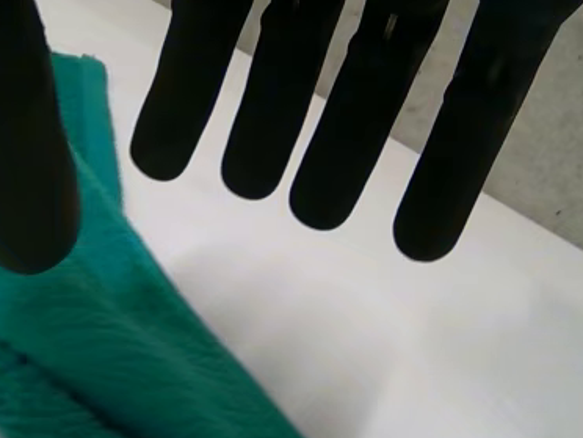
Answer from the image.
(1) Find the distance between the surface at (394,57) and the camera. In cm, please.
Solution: 14.8 cm, roughly.
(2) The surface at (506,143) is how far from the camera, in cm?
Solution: It's 60.3 cm away.
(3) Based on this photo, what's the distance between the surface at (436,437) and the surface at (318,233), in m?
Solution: About 0.129 m.
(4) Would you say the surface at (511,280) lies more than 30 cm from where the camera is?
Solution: Yes
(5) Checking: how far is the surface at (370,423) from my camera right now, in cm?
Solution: It's 21.7 cm away.
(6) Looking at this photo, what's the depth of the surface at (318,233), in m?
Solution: The depth is 0.327 m.
